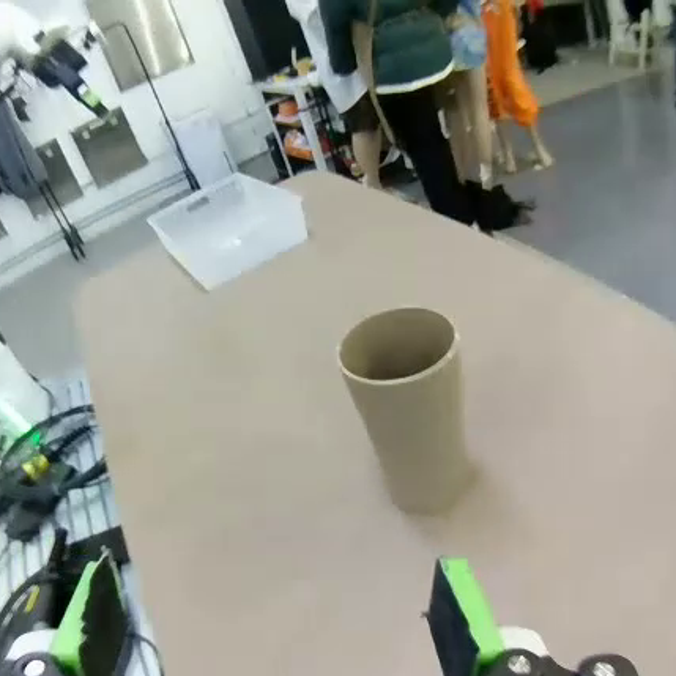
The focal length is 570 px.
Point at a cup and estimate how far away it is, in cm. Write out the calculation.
Location: (407, 407)
Endpoints: (361, 416), (463, 405)
Apparent span = √((463 − 361)² + (416 − 405)²) = 103 px
Real span ≈ 7.3 cm
Depth = focal length × real span / apparent span = 570 × 7.3 / 103 = 40.4 cm
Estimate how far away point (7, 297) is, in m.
3.71
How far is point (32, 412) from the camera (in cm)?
99.0
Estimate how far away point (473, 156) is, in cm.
223.5
